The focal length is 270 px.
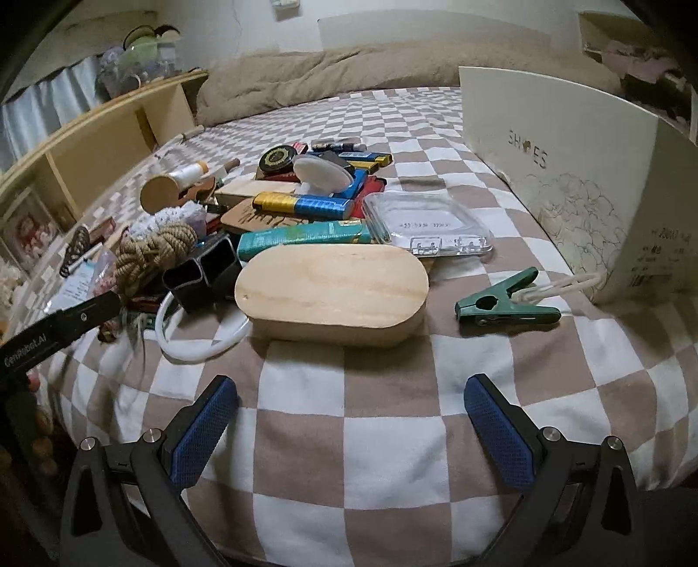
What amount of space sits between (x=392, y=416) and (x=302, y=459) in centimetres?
3.9

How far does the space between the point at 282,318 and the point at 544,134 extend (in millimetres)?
205

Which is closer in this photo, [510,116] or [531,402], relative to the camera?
[531,402]

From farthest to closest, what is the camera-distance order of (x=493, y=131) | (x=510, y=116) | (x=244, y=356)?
(x=493, y=131) > (x=510, y=116) > (x=244, y=356)

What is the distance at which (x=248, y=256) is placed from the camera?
15.2cm

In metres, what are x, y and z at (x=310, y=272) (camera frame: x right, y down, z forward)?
(-0.019, -0.012, 0.121)

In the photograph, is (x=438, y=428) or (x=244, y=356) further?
(x=244, y=356)

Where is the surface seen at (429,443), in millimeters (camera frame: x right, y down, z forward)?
(28, 53, 86)

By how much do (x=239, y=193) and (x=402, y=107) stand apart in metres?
0.486

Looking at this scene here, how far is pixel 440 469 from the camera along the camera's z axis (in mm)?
80

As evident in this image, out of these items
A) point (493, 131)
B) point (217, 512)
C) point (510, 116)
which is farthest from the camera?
point (493, 131)

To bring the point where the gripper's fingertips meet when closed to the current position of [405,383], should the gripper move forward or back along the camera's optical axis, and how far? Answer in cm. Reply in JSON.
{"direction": "back", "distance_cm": 2.6}

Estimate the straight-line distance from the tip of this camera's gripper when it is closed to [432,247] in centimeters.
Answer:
7.8

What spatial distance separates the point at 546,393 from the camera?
0.084m

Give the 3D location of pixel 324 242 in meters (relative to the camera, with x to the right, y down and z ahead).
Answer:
(-0.016, -0.034, 0.154)

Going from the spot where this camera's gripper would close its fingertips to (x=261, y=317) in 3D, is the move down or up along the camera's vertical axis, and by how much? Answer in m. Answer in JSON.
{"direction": "up", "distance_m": 0.029}

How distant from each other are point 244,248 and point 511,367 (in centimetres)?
15.4

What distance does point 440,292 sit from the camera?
0.442 ft

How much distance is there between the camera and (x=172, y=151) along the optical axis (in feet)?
2.263

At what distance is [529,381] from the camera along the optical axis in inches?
3.54

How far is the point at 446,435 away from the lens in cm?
8.6

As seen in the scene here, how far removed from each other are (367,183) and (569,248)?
0.178 metres

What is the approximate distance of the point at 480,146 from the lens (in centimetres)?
25.3

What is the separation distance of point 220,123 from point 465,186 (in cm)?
108.3

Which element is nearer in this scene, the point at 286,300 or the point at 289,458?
the point at 289,458

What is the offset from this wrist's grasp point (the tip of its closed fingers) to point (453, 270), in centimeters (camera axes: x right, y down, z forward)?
(5.7, -5.3, 1.5)

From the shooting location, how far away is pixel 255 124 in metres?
0.682
